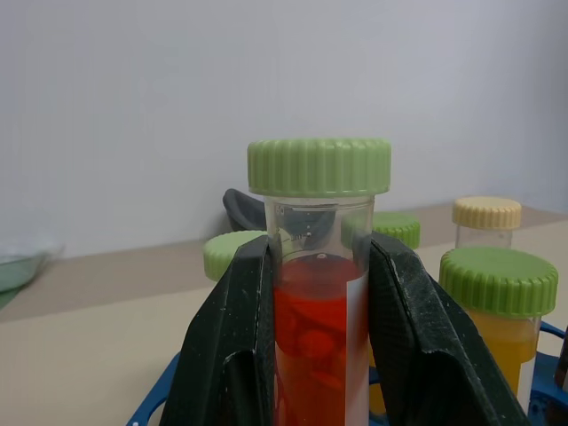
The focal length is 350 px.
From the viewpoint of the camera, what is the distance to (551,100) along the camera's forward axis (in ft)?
2.690

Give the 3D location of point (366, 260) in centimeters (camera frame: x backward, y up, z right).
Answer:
(-8.0, -1.1, 1.9)

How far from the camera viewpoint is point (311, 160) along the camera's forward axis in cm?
6.8

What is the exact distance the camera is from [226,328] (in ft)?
0.201

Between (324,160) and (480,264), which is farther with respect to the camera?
(480,264)

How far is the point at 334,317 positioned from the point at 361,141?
38mm

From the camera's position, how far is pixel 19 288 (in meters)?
0.411

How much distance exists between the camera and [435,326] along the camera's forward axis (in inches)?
2.34

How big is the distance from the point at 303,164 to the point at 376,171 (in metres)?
0.015

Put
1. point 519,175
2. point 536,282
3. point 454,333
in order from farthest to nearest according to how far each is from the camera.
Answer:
1. point 519,175
2. point 536,282
3. point 454,333

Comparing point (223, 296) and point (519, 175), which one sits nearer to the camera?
point (223, 296)

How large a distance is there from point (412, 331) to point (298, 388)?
37 mm

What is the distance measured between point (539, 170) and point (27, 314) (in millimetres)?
1022

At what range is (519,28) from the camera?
0.771 metres

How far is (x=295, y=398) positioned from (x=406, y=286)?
0.135 feet

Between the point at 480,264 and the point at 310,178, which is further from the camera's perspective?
the point at 480,264

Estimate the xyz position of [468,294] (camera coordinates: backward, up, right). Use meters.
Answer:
(-0.114, -0.027, 0.060)

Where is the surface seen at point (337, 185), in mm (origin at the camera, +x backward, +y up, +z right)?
(-68, 5, 10)

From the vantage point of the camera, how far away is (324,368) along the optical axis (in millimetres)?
80

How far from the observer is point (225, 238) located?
0.508 feet

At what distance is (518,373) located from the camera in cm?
11.6

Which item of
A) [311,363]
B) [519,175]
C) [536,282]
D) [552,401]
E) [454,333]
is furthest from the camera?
[519,175]

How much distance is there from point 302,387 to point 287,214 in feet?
0.137
